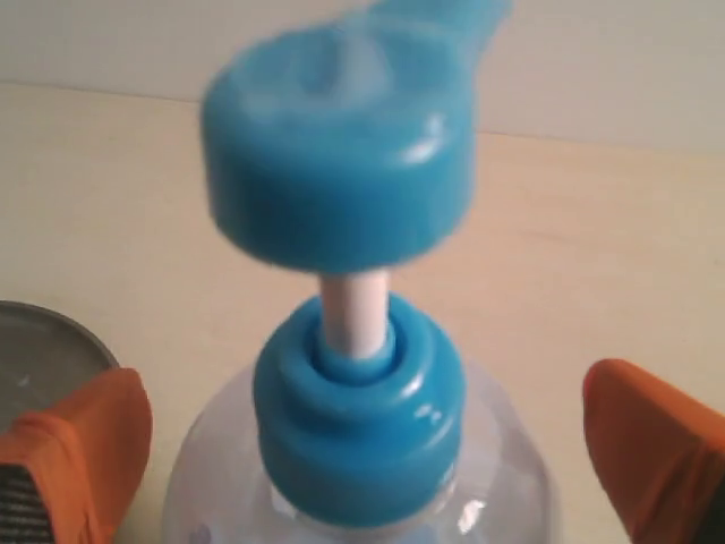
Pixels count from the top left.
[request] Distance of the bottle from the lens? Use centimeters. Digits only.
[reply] 8.7
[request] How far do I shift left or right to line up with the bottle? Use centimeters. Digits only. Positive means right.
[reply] -0.2
